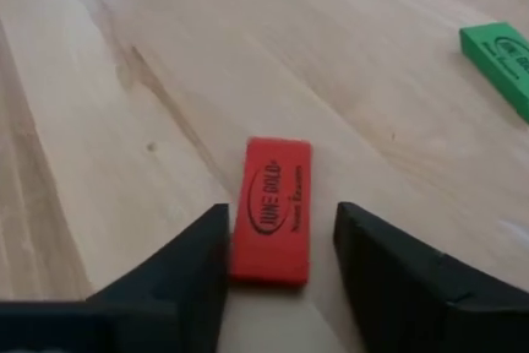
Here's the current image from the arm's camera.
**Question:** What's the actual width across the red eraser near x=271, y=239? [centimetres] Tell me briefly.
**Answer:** Probably around 1.8 cm.

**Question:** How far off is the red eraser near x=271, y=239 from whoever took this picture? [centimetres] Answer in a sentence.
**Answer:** The camera is 9.9 cm from the red eraser near x=271, y=239.

